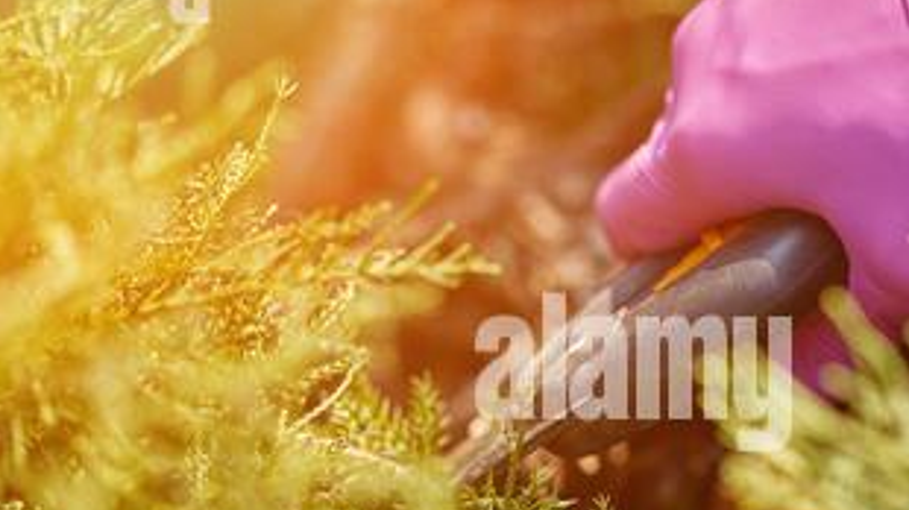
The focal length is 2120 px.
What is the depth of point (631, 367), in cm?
46.1
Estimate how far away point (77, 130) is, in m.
0.400
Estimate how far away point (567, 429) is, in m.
0.464
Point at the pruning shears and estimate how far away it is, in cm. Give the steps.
Pixel: (661, 294)
Opposite edges: (453, 467), (819, 221)
Apparent size = √((819 − 453)² + (467 − 221)²) = 441 px
Actual size ≈ 9.5 cm
Distance = focal length × actual size / apparent size = 2120 × 9.5 / 441 = 45.7 cm
